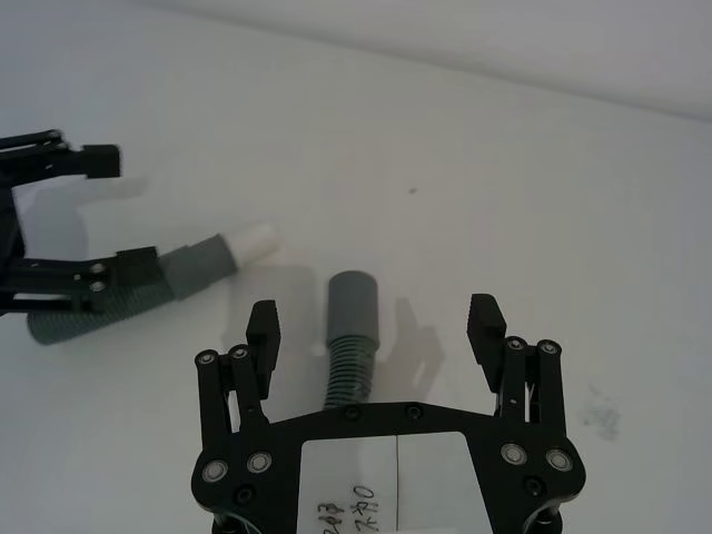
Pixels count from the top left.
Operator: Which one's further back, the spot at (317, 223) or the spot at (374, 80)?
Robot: The spot at (374, 80).
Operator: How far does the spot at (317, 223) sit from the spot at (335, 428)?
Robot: 166 mm.
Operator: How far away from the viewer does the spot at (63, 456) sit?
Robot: 190 mm.
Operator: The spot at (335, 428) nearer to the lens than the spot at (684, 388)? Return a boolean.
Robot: True
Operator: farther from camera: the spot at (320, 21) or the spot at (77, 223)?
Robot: The spot at (320, 21).
